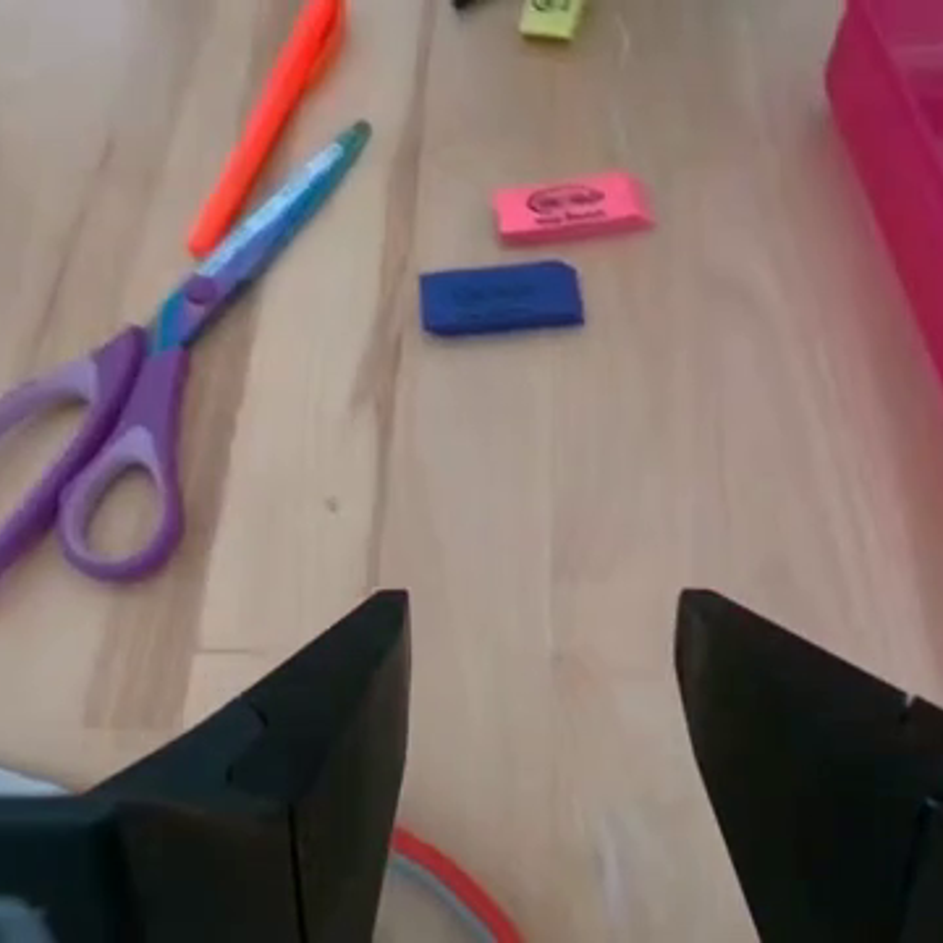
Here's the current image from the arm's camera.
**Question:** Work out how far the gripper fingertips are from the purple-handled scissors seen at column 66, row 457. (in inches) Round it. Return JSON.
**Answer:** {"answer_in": 7}

